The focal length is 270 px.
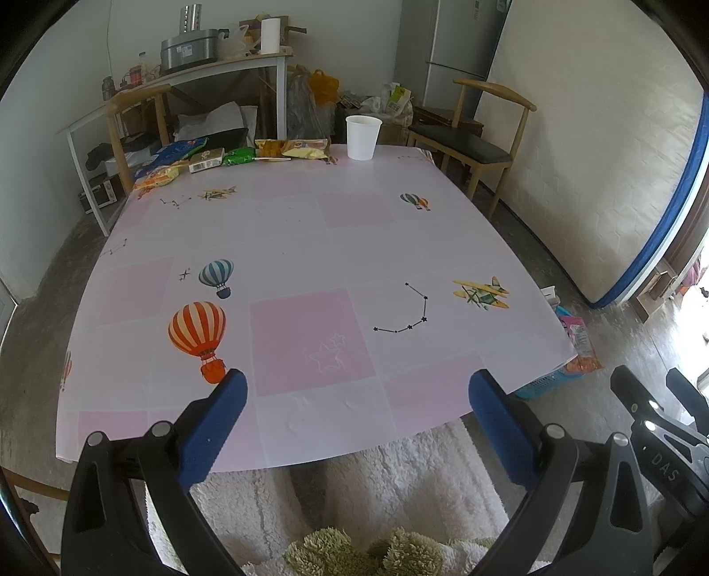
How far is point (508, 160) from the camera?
3.027ft

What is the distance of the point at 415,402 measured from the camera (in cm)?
19.9

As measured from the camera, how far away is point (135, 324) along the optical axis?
8.47 inches

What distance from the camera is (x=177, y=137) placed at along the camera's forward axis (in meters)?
1.01

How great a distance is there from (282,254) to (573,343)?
76.7 centimetres

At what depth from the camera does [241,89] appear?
134.8cm

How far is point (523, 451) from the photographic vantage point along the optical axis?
61mm

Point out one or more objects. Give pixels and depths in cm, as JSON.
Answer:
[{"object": "worktop", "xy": [310, 248], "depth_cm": 30.7}, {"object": "snack wrappers", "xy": [231, 157], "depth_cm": 45.6}, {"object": "paper cup", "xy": [362, 136], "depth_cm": 46.0}]

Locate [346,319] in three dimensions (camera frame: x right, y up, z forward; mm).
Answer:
(-7, -19, 247)

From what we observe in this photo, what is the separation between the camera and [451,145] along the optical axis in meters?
0.90

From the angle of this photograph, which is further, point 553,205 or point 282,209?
point 553,205

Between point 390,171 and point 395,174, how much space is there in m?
0.02

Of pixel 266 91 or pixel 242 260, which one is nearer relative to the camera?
pixel 242 260

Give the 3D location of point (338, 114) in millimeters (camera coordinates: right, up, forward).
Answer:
(-118, 1302, 1609)

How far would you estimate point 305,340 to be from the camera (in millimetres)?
229

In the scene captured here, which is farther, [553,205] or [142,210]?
[553,205]

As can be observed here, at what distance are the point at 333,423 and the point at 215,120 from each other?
1.67 m

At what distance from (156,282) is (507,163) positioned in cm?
124.7
